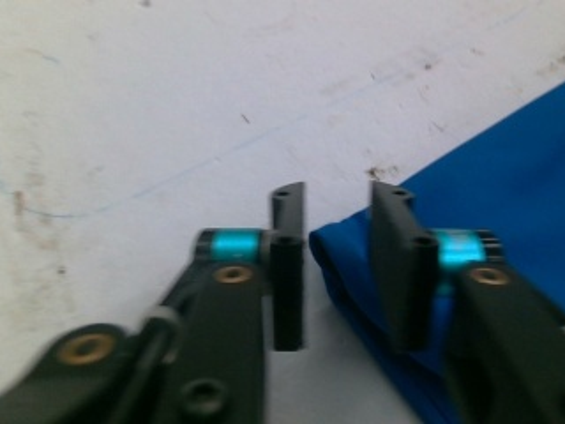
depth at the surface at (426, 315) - 78 mm.
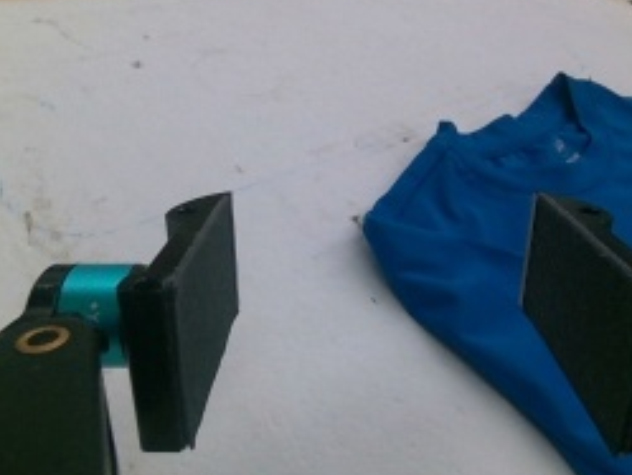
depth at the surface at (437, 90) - 341 mm.
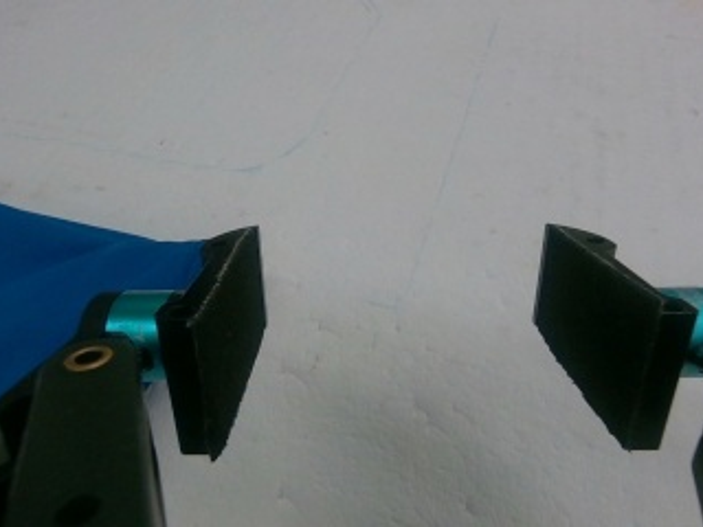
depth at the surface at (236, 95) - 265 mm.
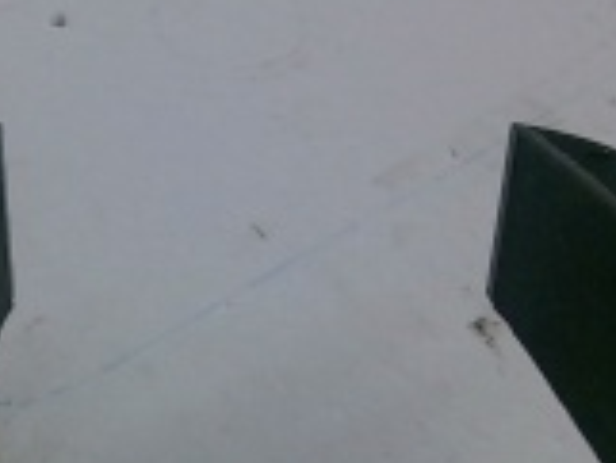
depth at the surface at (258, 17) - 271 mm.
